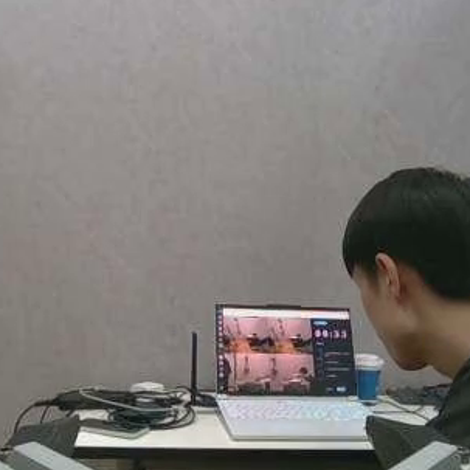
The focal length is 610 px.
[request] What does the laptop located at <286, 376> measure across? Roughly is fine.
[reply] About 34 centimeters, judging by the image.
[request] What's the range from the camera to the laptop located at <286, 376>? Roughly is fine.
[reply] About 149 centimeters.
